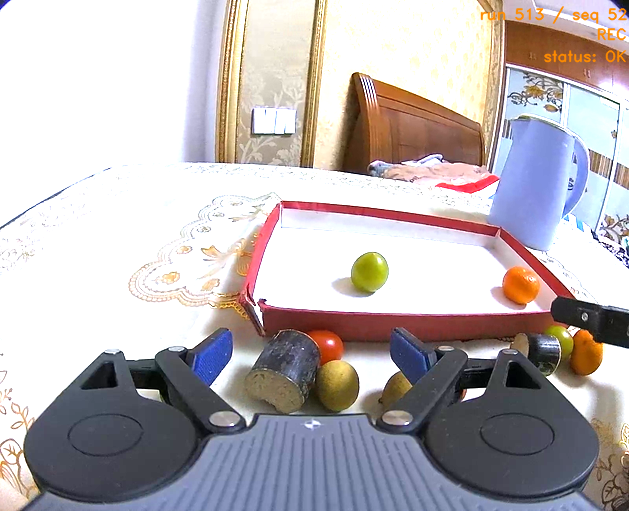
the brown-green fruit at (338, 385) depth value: 5.7 inches
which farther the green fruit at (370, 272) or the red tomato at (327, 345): The green fruit
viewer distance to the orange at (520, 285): 9.7 inches
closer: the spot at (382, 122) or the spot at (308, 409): The spot at (308, 409)
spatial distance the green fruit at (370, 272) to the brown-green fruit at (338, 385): 4.6 inches
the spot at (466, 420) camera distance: 2.1 inches
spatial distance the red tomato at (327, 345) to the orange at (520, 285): 8.6 inches
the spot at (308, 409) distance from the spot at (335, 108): 48.8 inches
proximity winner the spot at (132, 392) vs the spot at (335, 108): The spot at (132, 392)
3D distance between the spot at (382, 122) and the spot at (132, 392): 54.8 inches
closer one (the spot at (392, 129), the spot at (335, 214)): The spot at (335, 214)
